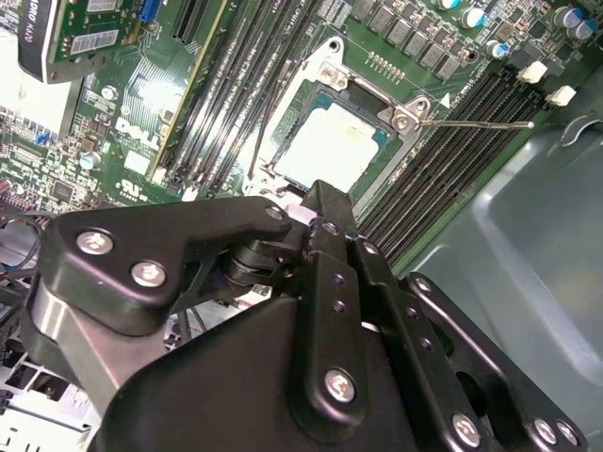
Operator: what's the real distance pixel (504, 393) to pixel (291, 137)
(in cm) Leave out the unit.
Robot: 15.8
Operator: How far off is pixel (504, 393) from whoever took this picture, in cm? Leave out the unit.
Robot: 9.2
Operator: Identify the one closer to the camera: pixel (446, 153) or pixel (108, 35).
Robot: pixel (108, 35)
